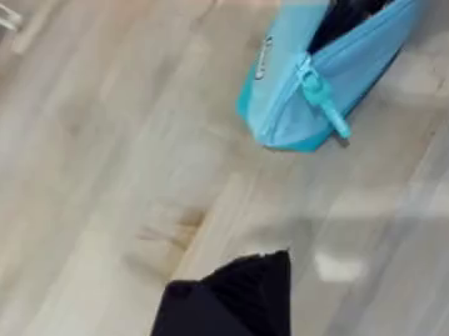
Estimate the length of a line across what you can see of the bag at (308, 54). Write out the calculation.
Physical size ≈ 9.2 cm
Edge pixels: (269, 34), (371, 87)
Apparent size = sqrt((371 - 269)^2 + (87 - 34)^2) = 115 px
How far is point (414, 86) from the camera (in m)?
0.387
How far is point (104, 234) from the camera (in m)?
0.407
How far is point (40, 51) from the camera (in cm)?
42.0
